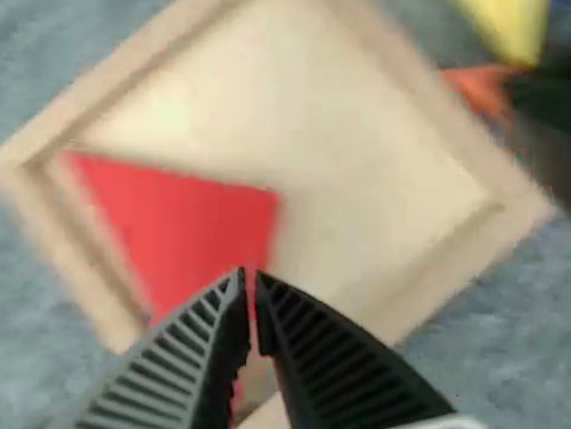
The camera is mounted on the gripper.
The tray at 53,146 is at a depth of 151 millimetres.
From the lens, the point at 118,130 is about 153 millimetres away.
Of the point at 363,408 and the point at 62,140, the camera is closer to the point at 363,408.
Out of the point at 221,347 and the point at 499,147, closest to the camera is the point at 221,347.
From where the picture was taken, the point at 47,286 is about 158 millimetres away.
